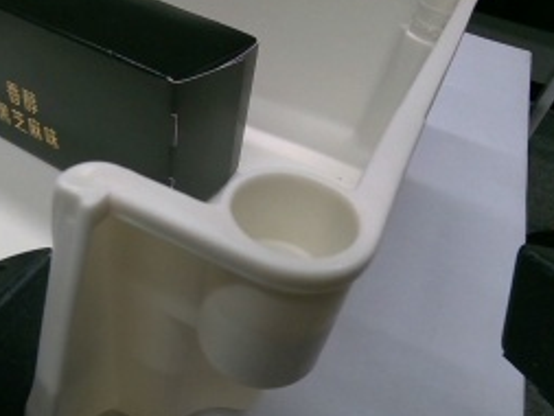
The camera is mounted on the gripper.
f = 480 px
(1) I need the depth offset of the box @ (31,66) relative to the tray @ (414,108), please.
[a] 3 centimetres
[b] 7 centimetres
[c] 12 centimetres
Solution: b
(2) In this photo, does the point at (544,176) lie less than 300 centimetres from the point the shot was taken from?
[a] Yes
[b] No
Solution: a
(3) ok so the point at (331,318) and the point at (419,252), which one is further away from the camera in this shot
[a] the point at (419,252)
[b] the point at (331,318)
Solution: a
